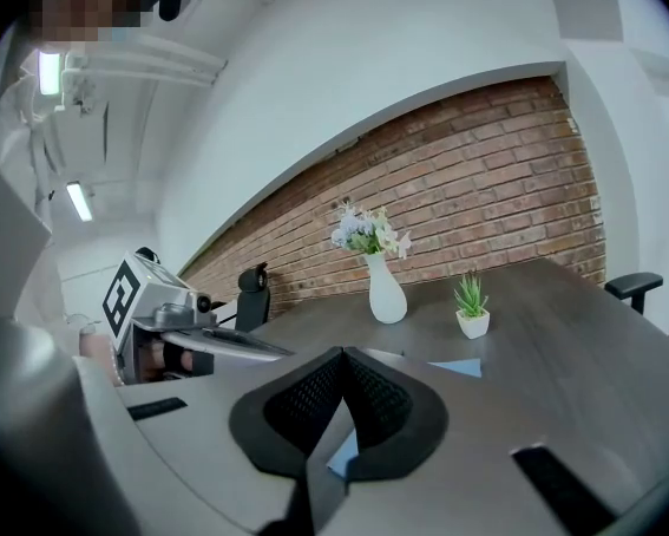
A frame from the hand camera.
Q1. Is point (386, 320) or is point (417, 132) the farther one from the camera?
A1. point (417, 132)

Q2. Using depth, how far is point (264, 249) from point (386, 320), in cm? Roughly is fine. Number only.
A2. 102

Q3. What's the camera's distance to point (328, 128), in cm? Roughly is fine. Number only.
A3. 63

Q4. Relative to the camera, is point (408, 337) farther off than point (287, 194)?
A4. no

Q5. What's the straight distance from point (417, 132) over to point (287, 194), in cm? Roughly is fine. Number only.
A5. 76

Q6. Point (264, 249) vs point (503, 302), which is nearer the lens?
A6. point (503, 302)

